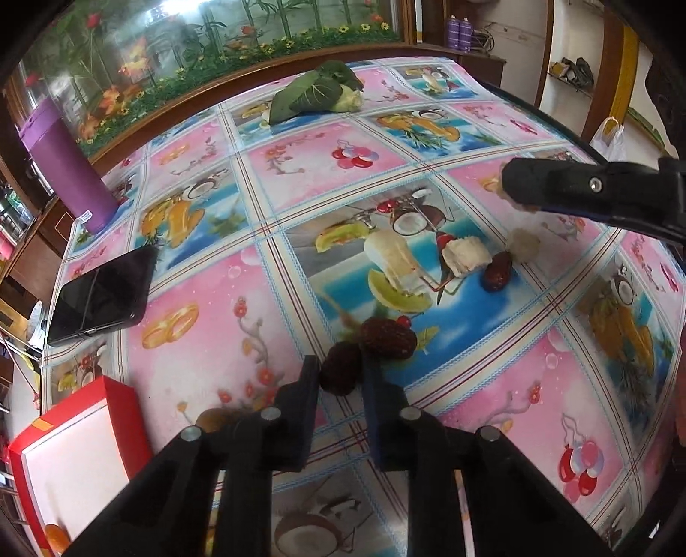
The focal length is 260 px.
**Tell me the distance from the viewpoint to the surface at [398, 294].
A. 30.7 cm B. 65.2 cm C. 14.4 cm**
C

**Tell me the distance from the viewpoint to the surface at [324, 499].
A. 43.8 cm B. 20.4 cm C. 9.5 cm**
C

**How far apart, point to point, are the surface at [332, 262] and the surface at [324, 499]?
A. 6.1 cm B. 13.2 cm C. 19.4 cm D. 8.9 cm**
B

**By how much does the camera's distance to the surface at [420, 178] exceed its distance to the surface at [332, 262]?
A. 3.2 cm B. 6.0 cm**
A

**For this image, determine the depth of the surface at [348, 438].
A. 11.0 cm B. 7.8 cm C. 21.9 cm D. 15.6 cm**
A

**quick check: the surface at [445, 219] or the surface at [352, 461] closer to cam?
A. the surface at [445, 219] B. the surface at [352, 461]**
B

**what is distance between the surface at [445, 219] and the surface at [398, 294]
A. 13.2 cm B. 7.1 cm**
B

